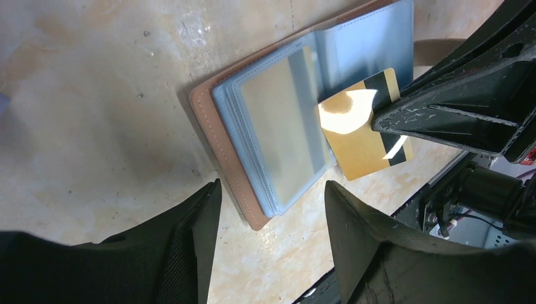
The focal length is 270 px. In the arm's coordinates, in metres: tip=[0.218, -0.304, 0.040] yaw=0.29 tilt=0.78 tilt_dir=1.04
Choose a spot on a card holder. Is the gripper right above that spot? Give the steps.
Card holder: at (212, 120)
Spot straight below the gripper: (255, 176)
Offset right in the picture ≈ -0.022 m
Offset up in the picture ≈ 0.036 m
Picture right, in the arm's axes = (cos(yaw), sin(yaw)) = (cos(0.29), sin(0.29)) = (0.958, 0.286)
Picture up, in the arm's axes = (-sin(yaw), cos(yaw)) = (-0.286, 0.958)
Move = offset right · picture right + offset up · picture up = -0.022 · (0.958, 0.286) + 0.036 · (-0.286, 0.958) = (-0.031, 0.028) m
Goal = tip + move = (0.218, -0.304) + (-0.031, 0.028) = (0.187, -0.276) m
Distance to move = √((-0.031)² + 0.028²) = 0.042 m
Lined up (within 0.02 m)? 0.042 ≥ 0.02, so no
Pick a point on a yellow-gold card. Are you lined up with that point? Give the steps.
Yellow-gold card: at (363, 136)
Spot straight below the gripper: (255, 176)
Offset right in the picture ≈ 0.080 m
Offset up in the picture ≈ 0.014 m
Picture right, in the arm's axes = (cos(yaw), sin(yaw)) = (cos(0.29), sin(0.29)) = (0.958, 0.286)
Picture up, in the arm's axes = (-sin(yaw), cos(yaw)) = (-0.286, 0.958)
Move = offset right · picture right + offset up · picture up = 0.080 · (0.958, 0.286) + 0.014 · (-0.286, 0.958) = (0.073, 0.036) m
Goal = tip + move = (0.218, -0.304) + (0.073, 0.036) = (0.291, -0.268) m
Distance to move = √(0.073² + 0.036²) = 0.081 m
Lined up (within 0.02 m)? 0.081 ≥ 0.02, so no
